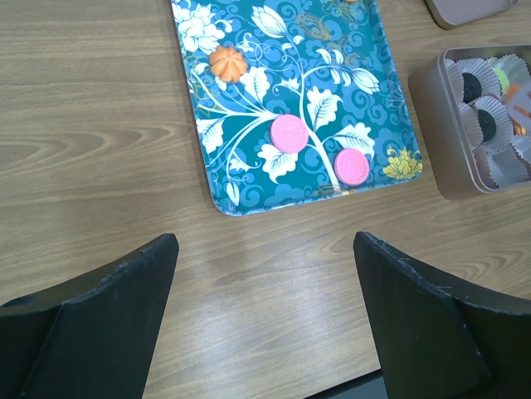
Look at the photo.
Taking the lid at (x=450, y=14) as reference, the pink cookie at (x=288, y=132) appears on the left side in the photo.
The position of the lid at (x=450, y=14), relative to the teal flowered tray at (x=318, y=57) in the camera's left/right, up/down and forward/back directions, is 21 cm right, 10 cm up and 8 cm forward.
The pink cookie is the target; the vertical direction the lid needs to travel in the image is down.
